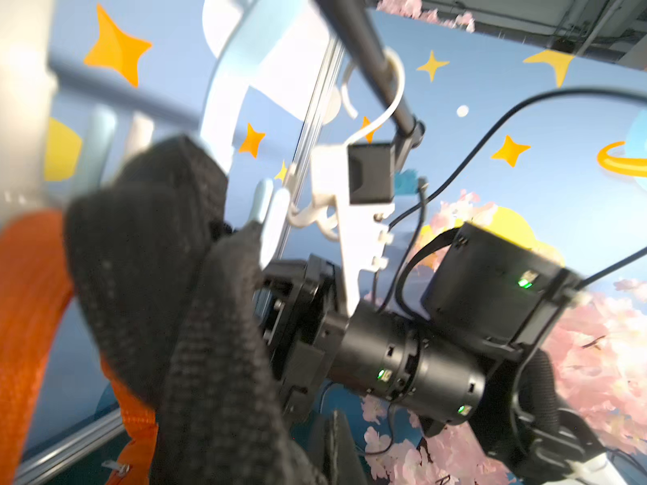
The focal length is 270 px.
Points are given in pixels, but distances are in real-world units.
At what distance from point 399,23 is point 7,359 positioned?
2.510ft

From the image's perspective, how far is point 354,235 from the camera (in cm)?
15.6

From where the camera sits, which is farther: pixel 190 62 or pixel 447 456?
pixel 190 62

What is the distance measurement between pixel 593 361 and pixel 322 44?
0.70m

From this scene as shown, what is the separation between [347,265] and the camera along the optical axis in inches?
6.05

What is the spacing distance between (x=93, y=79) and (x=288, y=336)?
359mm

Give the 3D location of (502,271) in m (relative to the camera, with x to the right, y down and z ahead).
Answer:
(0.098, 0.015, 0.146)

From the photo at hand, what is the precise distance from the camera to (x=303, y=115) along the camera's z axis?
675mm

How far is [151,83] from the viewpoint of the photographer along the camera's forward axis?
0.37m

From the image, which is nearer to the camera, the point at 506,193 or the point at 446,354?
the point at 446,354

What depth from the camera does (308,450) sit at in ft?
0.23

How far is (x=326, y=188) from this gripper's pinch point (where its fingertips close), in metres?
0.10

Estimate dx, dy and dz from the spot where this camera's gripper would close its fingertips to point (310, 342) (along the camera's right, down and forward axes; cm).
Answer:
(-0.9, -0.7, 4.8)

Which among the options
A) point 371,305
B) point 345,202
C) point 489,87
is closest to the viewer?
point 345,202

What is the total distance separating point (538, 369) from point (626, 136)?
22.60 inches

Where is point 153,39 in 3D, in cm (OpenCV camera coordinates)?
(-20.8, -23.2, 35.3)

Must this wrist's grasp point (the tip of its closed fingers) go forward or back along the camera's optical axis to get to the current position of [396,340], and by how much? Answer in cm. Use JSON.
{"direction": "forward", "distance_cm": 7.3}

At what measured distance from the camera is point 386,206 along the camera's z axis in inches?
6.02

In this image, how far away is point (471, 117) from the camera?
57.7cm

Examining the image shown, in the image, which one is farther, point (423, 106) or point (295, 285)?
point (423, 106)

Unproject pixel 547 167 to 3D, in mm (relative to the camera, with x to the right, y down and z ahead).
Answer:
(437, -135, 531)

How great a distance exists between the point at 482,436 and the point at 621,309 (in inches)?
11.19

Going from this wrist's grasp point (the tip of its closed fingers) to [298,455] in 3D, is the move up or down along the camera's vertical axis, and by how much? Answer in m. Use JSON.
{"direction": "up", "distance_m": 0.019}

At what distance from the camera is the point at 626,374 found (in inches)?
10.82

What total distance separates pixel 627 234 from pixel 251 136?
725mm

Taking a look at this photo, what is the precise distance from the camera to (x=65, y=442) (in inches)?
17.20

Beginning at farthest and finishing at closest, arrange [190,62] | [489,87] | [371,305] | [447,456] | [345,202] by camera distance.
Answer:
[489,87] > [190,62] > [447,456] > [371,305] > [345,202]
